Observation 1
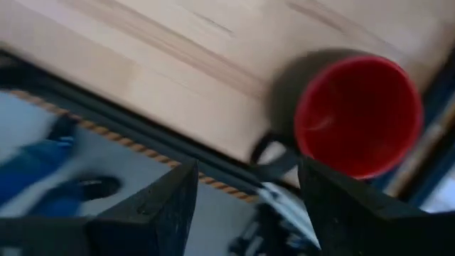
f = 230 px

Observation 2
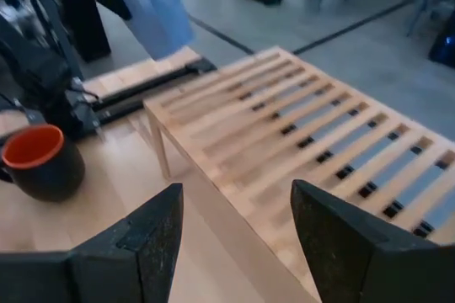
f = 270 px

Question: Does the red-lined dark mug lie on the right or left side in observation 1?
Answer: Right

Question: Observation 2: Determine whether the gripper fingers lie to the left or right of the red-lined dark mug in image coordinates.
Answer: Right

